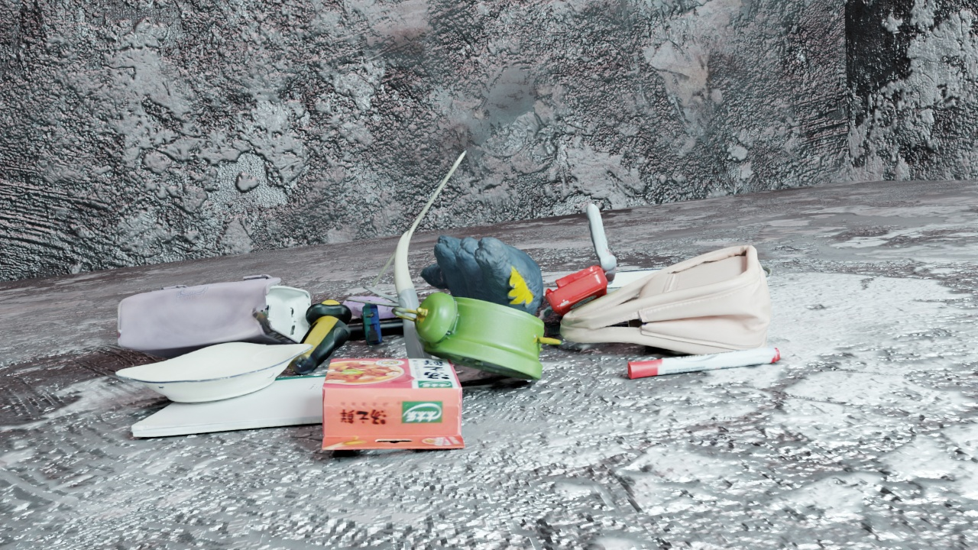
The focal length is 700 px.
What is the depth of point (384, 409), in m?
0.576
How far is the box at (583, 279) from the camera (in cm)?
89.5
